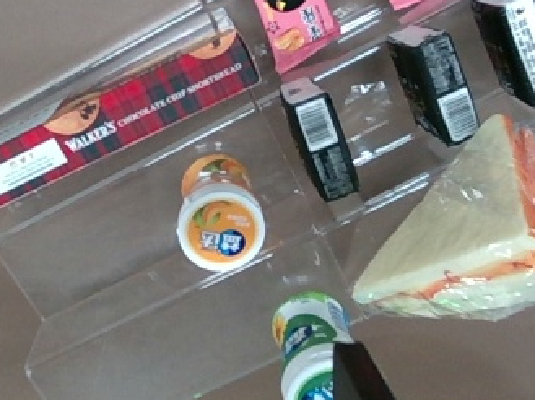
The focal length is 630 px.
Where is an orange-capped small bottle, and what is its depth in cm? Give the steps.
Pixel: (220, 218)
Edge pixels: (178, 222), (257, 203)
Size in the image = sqrt((257 - 178)**2 + (222 - 203)**2) = 81 px
Real size ~ 5.0 cm
Depth = focal length * real size / size in the image = 630 * 5.0 / 81 = 38.9 cm
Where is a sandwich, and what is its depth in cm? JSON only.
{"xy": [478, 233], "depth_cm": 33.1}
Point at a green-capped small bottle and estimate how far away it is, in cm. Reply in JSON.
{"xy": [313, 386], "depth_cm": 35.0}
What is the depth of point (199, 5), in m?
0.524
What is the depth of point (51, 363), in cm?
44.6
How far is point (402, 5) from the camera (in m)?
0.471
